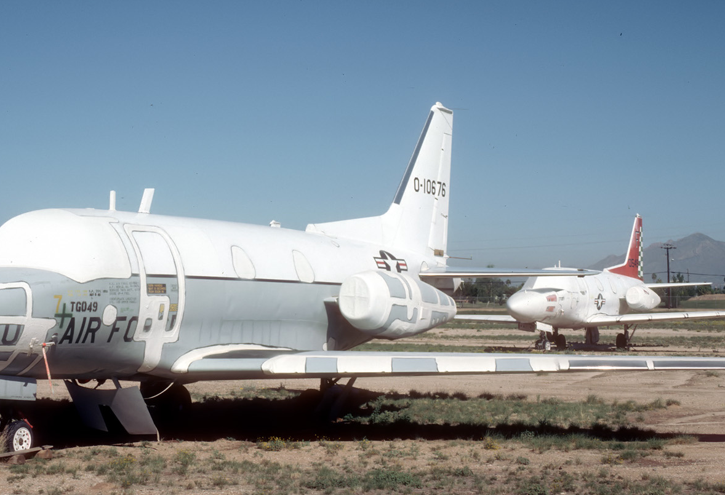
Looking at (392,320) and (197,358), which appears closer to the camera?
(197,358)

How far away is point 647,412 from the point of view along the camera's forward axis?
53.1 ft

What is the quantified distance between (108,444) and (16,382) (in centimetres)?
217

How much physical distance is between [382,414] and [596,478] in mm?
6491

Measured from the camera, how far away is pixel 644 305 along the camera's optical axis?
129 feet

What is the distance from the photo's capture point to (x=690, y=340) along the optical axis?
43028 millimetres

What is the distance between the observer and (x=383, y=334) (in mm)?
14734

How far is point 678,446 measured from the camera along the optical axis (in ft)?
39.7

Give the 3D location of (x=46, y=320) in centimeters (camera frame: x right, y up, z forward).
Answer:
(-377, -87, 970)

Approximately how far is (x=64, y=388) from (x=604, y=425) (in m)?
12.3

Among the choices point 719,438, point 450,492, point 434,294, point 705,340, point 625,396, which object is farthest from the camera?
point 705,340

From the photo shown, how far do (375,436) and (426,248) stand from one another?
6.53 m

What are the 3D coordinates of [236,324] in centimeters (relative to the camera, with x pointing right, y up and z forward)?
(-194, -119, 1264)

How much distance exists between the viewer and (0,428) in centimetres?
1065

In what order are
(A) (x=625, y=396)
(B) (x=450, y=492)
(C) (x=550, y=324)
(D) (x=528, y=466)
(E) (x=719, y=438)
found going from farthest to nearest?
1. (C) (x=550, y=324)
2. (A) (x=625, y=396)
3. (E) (x=719, y=438)
4. (D) (x=528, y=466)
5. (B) (x=450, y=492)

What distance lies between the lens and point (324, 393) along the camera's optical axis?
15.3 m

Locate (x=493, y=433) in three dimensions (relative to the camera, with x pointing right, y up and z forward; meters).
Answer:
(2.07, -2.95, 13.27)

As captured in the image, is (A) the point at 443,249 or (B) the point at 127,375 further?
(A) the point at 443,249

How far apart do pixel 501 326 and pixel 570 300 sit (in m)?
27.4

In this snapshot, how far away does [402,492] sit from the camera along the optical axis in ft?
29.4

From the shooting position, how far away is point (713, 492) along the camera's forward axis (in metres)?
9.10

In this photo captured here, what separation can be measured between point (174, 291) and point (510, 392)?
11.1 metres
